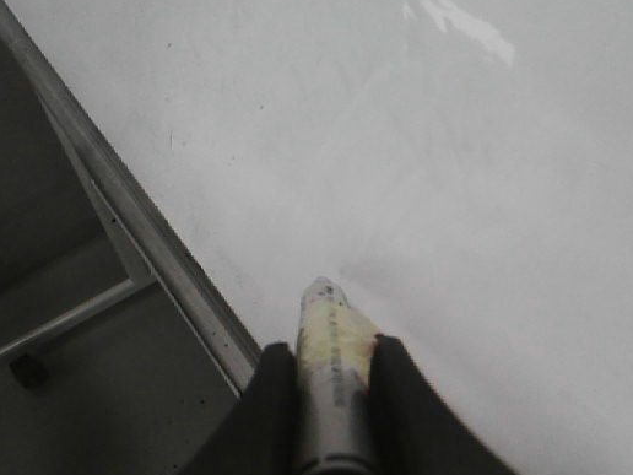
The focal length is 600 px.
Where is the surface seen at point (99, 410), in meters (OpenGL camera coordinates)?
(-0.402, -0.321, -1.146)

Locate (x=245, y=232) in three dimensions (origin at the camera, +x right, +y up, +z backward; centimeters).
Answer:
(-3.0, 0.2, -25.8)

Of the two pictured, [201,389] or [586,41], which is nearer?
[586,41]

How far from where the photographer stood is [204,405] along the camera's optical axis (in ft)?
3.764

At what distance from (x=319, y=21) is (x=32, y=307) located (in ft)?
3.969

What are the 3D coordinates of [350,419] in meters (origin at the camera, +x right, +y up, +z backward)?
(0.005, -0.028, -0.092)

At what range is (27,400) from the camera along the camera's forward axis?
45.50 inches

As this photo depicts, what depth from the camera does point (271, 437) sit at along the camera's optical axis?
0.265ft

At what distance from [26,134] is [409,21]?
931 millimetres

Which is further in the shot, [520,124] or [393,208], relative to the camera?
[393,208]

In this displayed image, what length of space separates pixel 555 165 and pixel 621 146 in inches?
0.70

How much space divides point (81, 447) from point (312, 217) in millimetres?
1041

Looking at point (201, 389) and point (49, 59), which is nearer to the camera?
point (49, 59)

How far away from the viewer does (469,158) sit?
0.188 meters

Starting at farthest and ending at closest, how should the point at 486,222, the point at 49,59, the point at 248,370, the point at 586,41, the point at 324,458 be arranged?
the point at 49,59 → the point at 248,370 → the point at 486,222 → the point at 586,41 → the point at 324,458

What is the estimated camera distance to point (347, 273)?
22.3 cm

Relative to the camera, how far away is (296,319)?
241mm

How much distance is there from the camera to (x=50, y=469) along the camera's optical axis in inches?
42.67

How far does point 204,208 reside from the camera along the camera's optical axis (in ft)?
0.905

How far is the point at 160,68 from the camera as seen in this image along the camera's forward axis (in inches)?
11.56

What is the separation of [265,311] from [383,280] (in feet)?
0.205

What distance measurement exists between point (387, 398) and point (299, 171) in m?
0.154

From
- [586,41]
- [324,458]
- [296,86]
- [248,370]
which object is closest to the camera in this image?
[324,458]
